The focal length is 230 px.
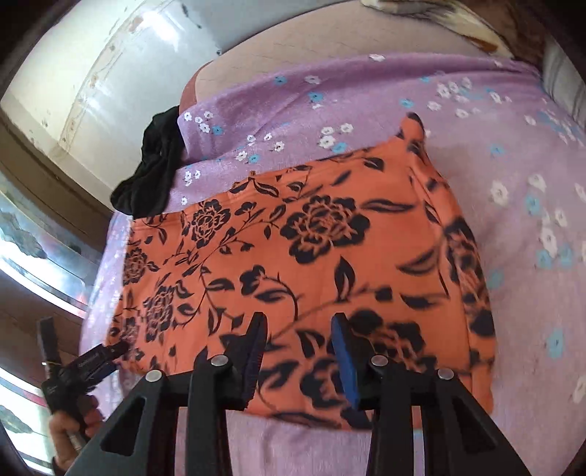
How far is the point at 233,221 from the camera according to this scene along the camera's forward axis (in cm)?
25.4

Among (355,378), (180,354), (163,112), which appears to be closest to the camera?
(355,378)

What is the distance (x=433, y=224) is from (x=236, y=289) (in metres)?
0.161

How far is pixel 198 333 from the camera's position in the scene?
0.178 metres

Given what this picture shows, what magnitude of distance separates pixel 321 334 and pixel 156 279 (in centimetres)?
26.2

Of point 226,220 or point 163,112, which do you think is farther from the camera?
point 163,112

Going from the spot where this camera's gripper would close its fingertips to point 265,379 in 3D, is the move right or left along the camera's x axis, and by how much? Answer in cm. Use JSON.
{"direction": "left", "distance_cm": 2.2}

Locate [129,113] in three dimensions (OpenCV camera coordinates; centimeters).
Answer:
(-109.9, -94.7, 93.4)

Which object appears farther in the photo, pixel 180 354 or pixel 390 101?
pixel 390 101

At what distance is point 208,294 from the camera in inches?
7.71

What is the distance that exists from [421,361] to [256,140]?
400mm

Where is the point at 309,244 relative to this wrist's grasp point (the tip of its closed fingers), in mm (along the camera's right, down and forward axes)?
(9, -47, 51)

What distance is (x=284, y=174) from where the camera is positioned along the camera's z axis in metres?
0.256

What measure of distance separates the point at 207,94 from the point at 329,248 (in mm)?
428

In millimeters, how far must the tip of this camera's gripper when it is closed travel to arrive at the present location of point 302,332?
17

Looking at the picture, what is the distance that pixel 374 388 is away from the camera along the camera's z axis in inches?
2.53

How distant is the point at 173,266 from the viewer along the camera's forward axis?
0.267m

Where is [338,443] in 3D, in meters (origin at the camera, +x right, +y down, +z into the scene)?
(0.029, 0.130, 0.116)

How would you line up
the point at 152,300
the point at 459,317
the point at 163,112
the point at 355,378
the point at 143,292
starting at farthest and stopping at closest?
the point at 163,112 > the point at 143,292 > the point at 152,300 > the point at 459,317 > the point at 355,378

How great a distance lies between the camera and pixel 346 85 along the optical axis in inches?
11.40

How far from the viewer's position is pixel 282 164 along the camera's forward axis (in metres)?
0.300

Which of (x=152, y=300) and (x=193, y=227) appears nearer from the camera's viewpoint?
(x=152, y=300)

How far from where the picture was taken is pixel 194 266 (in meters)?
0.229

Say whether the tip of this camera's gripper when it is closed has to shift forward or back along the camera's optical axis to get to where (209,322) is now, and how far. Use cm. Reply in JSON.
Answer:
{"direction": "forward", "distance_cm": 5.0}

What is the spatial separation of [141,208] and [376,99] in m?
0.540

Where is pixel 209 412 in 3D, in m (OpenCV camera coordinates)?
(-0.025, 0.044, 0.050)

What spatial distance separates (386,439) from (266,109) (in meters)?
0.464
